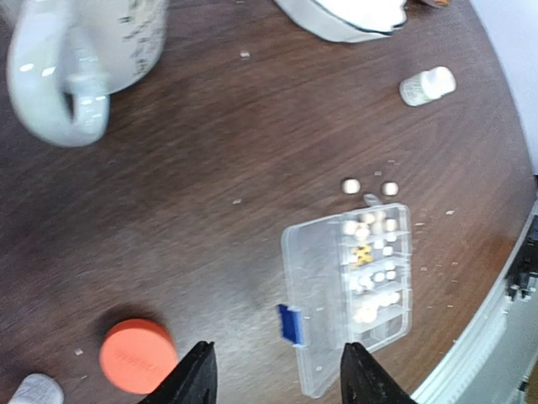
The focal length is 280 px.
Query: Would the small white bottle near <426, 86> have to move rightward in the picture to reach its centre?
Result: no
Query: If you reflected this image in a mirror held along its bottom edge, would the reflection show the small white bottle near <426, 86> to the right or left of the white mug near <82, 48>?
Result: right
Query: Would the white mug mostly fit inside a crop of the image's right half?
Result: no
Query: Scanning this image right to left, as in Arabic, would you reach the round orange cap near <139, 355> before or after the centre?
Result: after
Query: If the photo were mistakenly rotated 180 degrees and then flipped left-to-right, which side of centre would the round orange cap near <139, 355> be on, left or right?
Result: left
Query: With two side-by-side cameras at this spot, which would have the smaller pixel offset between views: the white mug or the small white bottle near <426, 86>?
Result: the small white bottle
